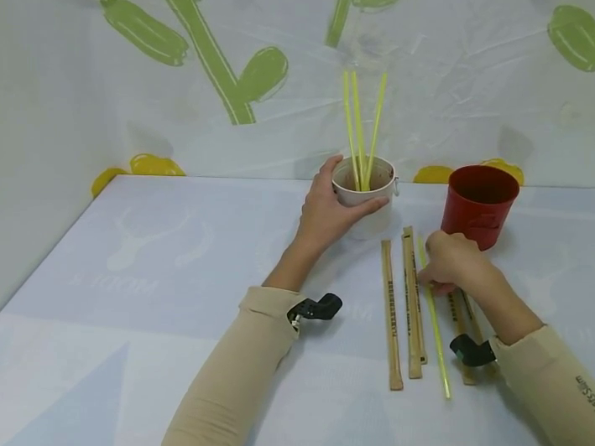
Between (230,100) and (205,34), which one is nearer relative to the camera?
(205,34)

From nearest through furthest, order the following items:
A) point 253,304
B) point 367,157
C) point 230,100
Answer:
point 253,304, point 367,157, point 230,100

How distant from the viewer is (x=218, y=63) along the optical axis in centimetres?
60.6

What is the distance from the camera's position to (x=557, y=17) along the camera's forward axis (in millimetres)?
464

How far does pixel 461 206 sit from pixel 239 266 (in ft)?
1.105

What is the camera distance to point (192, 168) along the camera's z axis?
76.5 cm

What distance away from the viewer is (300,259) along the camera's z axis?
1.618 ft

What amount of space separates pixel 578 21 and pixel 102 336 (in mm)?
768

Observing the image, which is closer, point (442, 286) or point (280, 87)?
point (442, 286)

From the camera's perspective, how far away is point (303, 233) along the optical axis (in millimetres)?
515

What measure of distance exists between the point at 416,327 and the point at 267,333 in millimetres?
188

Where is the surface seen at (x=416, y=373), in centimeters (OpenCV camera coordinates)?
(13.8, 19.7, 45.0)

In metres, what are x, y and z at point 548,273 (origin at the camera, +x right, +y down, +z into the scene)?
(0.360, 0.083, 0.514)

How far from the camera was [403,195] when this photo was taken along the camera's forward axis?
702mm

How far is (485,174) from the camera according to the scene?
511 mm

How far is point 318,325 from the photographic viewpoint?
520 millimetres

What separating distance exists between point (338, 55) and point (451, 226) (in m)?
0.323

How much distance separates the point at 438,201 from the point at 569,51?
322mm

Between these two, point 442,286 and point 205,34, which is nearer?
point 442,286

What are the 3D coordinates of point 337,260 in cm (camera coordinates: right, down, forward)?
(6.1, 6.4, 59.6)

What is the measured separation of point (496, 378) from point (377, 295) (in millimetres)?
184

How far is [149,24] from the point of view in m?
0.587

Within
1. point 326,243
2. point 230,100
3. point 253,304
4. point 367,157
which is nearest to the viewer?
point 253,304
